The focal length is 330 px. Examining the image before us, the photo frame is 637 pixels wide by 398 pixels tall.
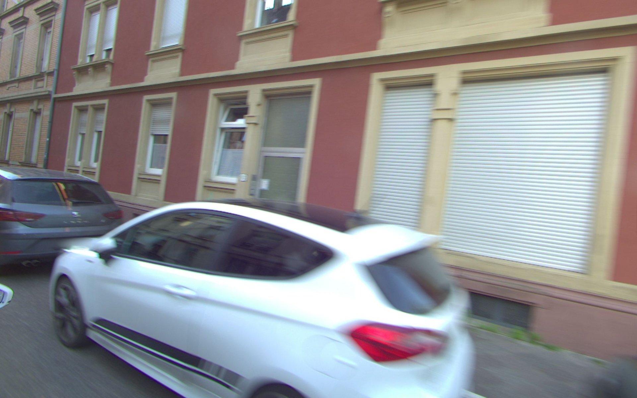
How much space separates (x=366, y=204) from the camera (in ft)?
18.7

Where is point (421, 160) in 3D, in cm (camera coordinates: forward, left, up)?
(540, -167, 75)

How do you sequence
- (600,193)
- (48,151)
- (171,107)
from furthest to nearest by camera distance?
(48,151) → (171,107) → (600,193)

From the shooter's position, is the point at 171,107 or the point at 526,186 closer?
the point at 526,186

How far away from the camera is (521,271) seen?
174 inches

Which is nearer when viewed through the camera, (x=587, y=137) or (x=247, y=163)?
(x=587, y=137)

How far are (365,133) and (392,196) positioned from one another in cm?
116

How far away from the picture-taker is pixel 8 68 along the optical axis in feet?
49.6

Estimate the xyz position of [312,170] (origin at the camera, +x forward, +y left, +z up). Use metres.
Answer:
(6.25, 0.14, 0.68)

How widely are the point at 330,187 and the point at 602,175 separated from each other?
3874 mm

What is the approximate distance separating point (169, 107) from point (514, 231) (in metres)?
8.73

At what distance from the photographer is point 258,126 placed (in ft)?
23.4

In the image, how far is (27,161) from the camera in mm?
13511

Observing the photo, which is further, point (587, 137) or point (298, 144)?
point (298, 144)

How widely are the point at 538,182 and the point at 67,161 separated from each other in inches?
543

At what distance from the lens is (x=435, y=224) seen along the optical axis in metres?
5.05

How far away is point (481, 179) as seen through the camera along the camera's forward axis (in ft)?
16.2

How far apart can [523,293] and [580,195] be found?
4.75 ft

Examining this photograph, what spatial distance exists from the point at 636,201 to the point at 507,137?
64.5 inches

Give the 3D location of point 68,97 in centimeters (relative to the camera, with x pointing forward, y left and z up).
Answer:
(1158, 890, 378)

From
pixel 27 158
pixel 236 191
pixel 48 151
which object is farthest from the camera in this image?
pixel 27 158

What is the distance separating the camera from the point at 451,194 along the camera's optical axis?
513cm

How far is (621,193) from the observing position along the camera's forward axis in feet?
13.1
